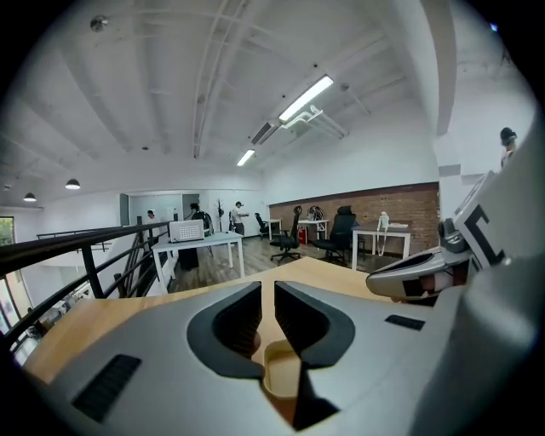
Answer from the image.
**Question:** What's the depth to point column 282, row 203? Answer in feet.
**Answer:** 15.4 feet.

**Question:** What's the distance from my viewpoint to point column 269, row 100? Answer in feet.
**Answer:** 6.6 feet.

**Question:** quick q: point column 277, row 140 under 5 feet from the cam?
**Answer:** Nope.

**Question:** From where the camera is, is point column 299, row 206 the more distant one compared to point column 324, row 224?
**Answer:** Nope.

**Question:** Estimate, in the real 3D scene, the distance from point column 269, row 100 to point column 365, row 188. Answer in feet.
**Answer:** 8.6 feet.

